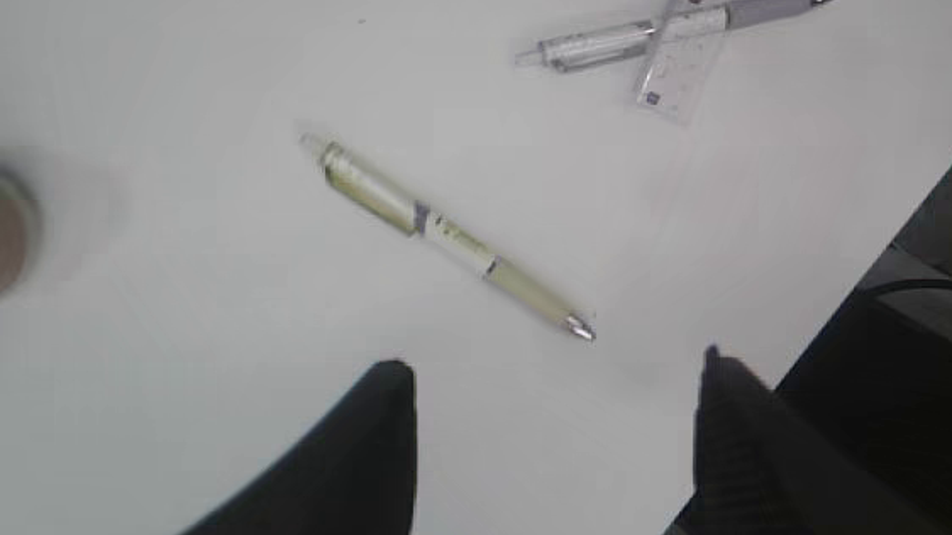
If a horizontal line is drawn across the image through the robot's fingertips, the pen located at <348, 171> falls above it.
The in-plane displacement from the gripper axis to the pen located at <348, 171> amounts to 84 mm to the left and 40 mm down.
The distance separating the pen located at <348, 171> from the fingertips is 243 mm.
